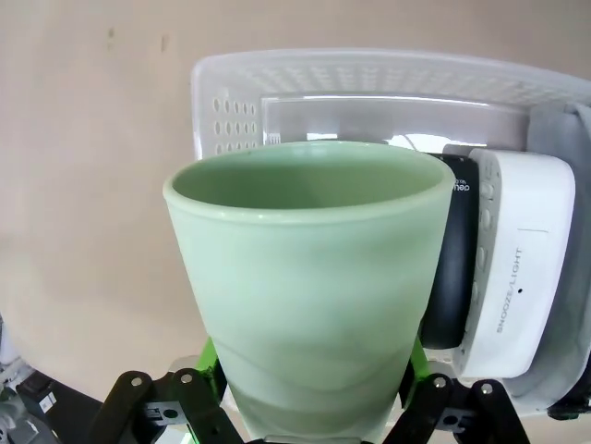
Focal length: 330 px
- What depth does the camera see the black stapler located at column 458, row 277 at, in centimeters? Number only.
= 16.8
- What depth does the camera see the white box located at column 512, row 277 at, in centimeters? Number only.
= 13.8
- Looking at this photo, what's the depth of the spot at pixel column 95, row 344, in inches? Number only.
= 12.7
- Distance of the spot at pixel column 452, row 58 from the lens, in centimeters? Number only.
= 12.1
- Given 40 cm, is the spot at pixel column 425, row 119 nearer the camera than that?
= yes
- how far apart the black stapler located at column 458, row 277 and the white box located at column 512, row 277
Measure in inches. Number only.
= 1.3
